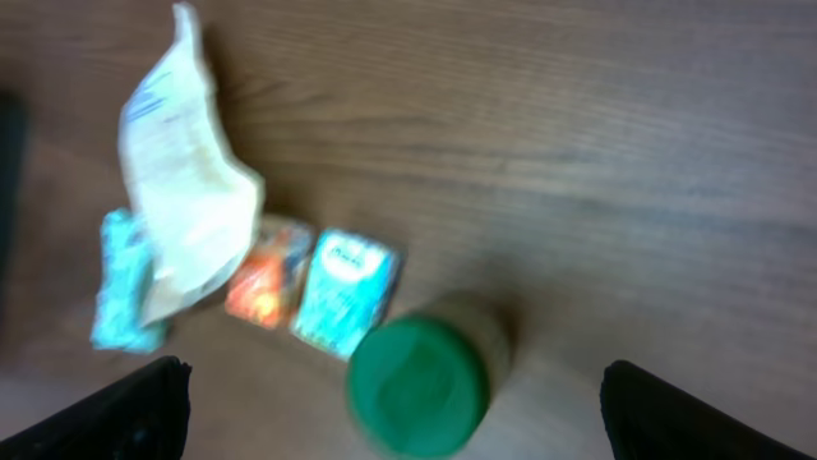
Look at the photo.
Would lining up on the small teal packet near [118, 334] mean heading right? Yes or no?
no
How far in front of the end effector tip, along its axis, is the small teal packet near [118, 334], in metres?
0.212 metres
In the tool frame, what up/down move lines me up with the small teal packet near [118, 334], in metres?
down 0.160 metres
